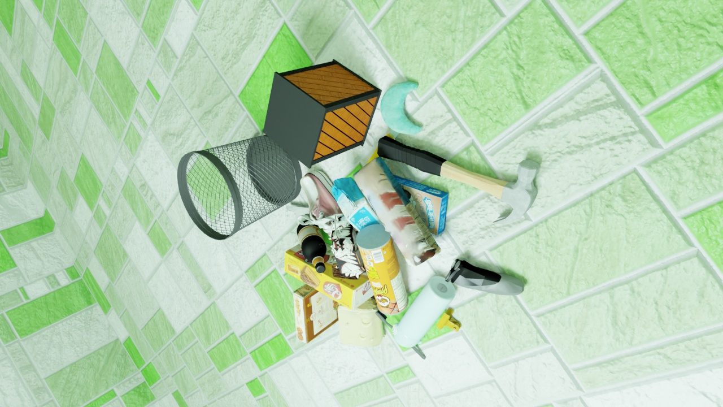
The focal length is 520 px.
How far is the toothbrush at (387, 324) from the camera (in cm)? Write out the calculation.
Edges: (375, 311), (425, 357)
Real size parallel to the image plane ≈ 16.2 cm
Size in pixels = √((425 - 375)² + (357 - 311)²) = 68 px
Depth = focal length · real size / size in pixels = 520 · 16.2 / 68 = 123.9 cm
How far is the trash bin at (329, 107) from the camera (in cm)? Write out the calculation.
Edges: (266, 114), (374, 113)
Real size parallel to the image plane ≈ 22.3 cm
Size in pixels = √((374 - 266)² + (114 - 113)²) = 108 px
Depth = focal length · real size / size in pixels = 520 · 22.3 / 108 = 107.4 cm
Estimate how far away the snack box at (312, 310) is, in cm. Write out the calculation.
Edges: (306, 285), (306, 343)
Real size parallel to the image plane ≈ 15.1 cm
Size in pixels = 343 - 285 = 58 px
Depth = focal length · real size / size in pixels = 520 · 15.1 / 58 = 135.4 cm
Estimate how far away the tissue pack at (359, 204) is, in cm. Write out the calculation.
Edges: (337, 178), (367, 225)
Real size parallel to the image plane ≈ 12.1 cm
Size in pixels = √((367 - 337)² + (225 - 178)²) = 56 px
Depth = focal length · real size / size in pixels = 520 · 12.1 / 56 = 112.4 cm
